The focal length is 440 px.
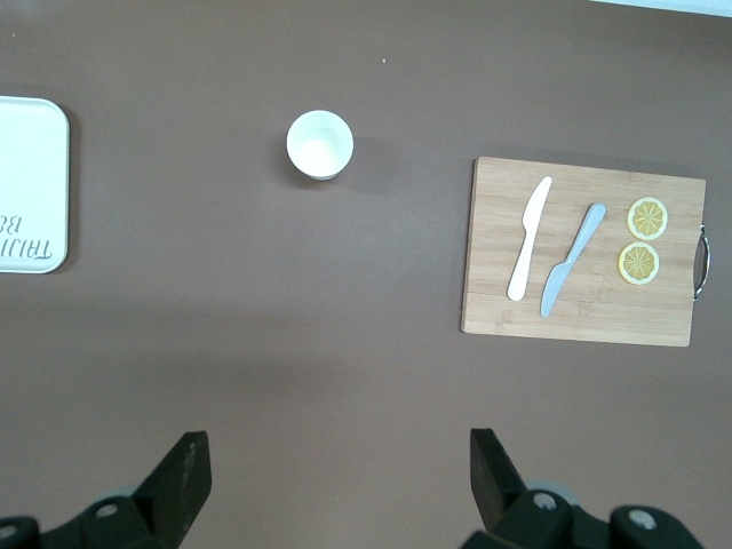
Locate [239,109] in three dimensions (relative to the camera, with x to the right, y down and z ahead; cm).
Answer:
(-17.0, -22.1, 58.2)

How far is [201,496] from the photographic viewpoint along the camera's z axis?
14.0cm

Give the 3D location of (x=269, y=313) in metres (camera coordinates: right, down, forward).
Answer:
(-0.133, 0.050, 0.592)

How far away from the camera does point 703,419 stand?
2.094 ft

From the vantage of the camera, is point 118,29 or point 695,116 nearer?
point 118,29

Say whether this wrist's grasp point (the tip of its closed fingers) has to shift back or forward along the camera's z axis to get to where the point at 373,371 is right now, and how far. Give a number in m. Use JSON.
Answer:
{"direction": "forward", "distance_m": 0.440}

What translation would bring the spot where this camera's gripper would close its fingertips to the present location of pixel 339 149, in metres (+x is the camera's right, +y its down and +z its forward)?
(-0.025, -0.213, 0.370)

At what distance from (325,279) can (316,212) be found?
91 millimetres

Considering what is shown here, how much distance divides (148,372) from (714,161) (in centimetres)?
84.0

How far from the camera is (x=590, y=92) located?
61.3 cm

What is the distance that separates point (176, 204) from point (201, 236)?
5.3 cm

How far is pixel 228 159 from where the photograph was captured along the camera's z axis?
58.2 centimetres

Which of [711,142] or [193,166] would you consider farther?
[711,142]

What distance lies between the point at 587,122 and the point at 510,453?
0.476 meters

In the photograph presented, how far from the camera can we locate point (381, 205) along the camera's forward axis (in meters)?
0.598

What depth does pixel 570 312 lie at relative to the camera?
23.89 inches

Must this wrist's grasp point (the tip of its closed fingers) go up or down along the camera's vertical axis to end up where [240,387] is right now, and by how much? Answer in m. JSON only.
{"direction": "down", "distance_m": 0.089}

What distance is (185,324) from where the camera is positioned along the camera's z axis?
1.917 ft

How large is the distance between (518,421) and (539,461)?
0.066 metres

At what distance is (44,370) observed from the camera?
57.3 centimetres

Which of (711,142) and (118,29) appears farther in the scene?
(711,142)

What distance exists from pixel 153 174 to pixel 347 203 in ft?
0.838

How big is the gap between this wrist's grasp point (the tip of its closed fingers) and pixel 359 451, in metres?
0.477

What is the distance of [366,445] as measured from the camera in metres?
0.606

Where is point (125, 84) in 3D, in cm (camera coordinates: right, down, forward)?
(-31.7, -25.0, 57.0)
